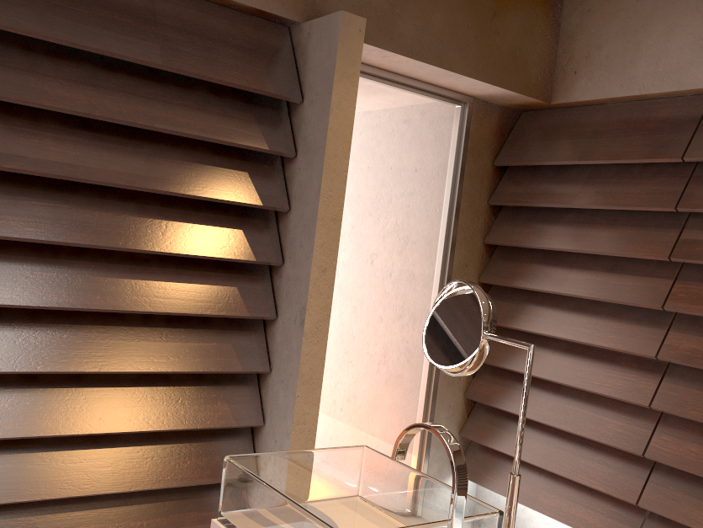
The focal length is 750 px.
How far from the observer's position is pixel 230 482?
4.56 feet

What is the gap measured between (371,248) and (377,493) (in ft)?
5.88

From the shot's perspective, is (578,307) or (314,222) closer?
(314,222)

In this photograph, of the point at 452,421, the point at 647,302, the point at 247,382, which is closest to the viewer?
the point at 247,382

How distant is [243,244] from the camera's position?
254 centimetres

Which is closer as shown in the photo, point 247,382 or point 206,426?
point 206,426

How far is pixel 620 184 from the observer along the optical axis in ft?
10.1

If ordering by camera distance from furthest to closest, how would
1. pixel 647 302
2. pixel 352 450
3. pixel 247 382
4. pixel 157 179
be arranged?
pixel 647 302 → pixel 247 382 → pixel 157 179 → pixel 352 450

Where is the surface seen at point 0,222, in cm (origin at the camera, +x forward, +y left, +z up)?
(209, 98, 11)

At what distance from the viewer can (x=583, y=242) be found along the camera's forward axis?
10.4 feet

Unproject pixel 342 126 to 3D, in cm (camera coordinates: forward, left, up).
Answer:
(249, 3, 46)

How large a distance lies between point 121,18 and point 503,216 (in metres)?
2.03

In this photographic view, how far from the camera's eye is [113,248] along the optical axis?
2.26 meters

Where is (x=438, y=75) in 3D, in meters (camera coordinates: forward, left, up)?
(3.16, -0.37, 0.80)

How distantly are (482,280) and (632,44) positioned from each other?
1236 millimetres

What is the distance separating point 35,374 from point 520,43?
238 centimetres

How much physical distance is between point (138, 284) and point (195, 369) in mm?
337

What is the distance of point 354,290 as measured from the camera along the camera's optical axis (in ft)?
10.6

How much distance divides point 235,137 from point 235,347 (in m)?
0.71

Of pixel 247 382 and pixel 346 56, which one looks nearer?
pixel 346 56

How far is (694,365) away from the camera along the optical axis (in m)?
2.70

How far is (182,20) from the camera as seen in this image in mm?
2423

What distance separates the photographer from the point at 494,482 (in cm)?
344
